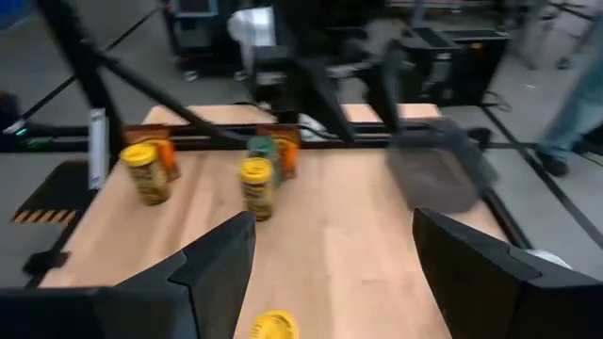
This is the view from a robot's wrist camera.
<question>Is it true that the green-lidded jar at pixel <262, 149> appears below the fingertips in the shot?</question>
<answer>No.</answer>
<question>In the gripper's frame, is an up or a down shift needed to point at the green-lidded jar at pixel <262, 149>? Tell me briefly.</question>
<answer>The gripper should go down.</answer>
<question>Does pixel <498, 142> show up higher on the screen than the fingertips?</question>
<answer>Yes.</answer>
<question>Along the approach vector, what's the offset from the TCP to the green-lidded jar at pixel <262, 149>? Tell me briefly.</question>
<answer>15.1 inches forward.</answer>
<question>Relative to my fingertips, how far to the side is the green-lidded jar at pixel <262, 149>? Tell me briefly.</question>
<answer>Approximately 3.1 inches to the left.</answer>
